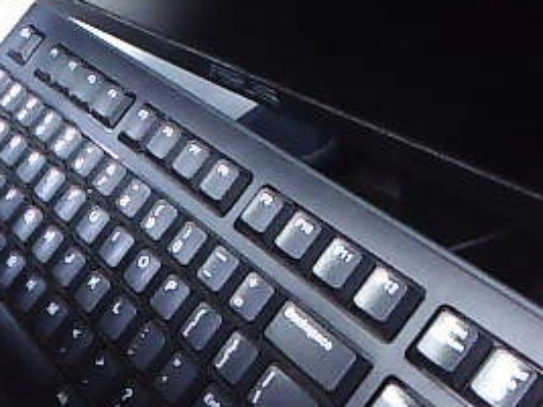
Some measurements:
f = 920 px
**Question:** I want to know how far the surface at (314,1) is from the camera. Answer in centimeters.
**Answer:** I'd say 21.6 cm.

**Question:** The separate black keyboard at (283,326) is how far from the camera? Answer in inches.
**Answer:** The camera is 12.5 in from the separate black keyboard at (283,326).

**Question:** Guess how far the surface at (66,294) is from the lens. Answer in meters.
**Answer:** It's roughly 0.375 m from the lens.

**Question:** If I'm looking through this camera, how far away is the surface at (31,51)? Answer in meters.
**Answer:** Maybe 0.463 m.

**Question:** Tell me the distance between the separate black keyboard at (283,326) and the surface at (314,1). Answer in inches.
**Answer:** The distance is about 5.3 in.

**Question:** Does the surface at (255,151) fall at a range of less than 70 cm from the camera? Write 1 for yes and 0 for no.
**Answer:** 1

